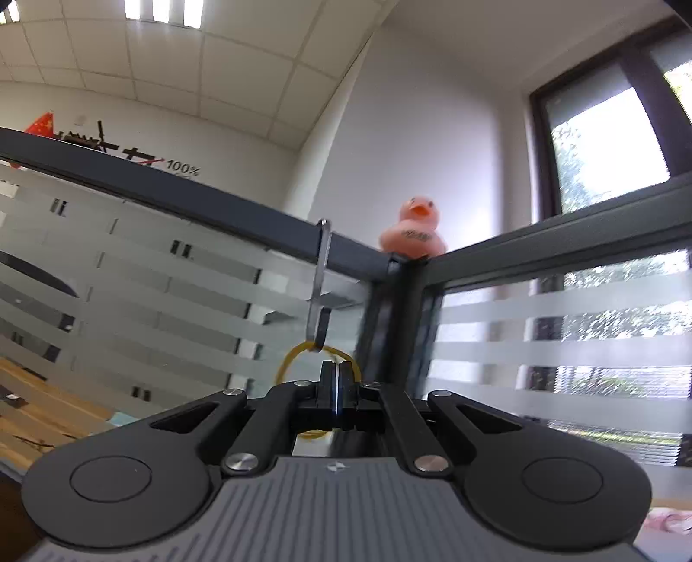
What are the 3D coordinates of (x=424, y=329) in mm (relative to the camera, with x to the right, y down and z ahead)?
(59, 20, 204)

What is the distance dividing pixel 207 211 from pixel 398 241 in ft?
0.422

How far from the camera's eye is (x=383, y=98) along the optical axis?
3.998ft

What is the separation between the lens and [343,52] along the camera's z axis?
158.0 centimetres

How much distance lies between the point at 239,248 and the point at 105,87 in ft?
12.054

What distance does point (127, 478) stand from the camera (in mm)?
47

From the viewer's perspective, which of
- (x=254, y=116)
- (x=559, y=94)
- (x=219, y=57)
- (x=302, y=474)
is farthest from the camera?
(x=254, y=116)

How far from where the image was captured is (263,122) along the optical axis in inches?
100.13

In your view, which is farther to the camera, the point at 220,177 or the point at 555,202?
the point at 220,177

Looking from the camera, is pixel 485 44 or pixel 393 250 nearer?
pixel 393 250

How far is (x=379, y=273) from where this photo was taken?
22.4cm

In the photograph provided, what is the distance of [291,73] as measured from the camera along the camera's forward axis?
1.875m

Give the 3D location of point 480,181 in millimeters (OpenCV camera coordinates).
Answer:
(698, -557, 1369)

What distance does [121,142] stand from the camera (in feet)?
7.733

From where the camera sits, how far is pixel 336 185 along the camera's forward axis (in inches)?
43.38

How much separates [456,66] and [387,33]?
0.444m

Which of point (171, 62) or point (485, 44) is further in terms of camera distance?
point (171, 62)

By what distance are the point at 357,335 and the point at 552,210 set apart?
1.652 m

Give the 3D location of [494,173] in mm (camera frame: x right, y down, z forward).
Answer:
(814, -634, 1413)

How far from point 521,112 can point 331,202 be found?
139.4 cm

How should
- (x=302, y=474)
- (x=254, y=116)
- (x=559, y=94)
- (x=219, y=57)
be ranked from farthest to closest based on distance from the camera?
(x=254, y=116)
(x=219, y=57)
(x=559, y=94)
(x=302, y=474)

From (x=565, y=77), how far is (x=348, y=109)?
138.5 cm

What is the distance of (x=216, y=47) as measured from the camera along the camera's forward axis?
1695 mm
